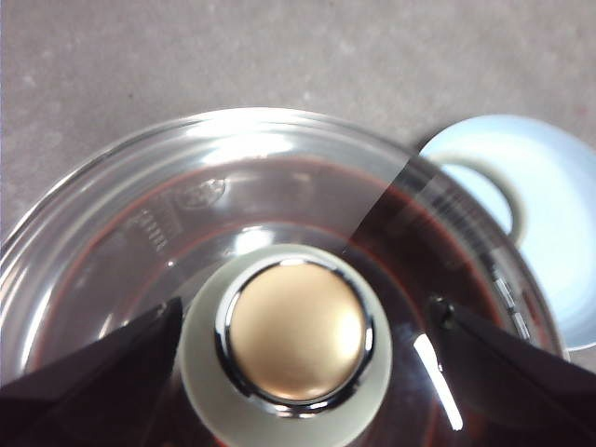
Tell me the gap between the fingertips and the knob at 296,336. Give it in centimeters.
Looks like 1.3 cm.
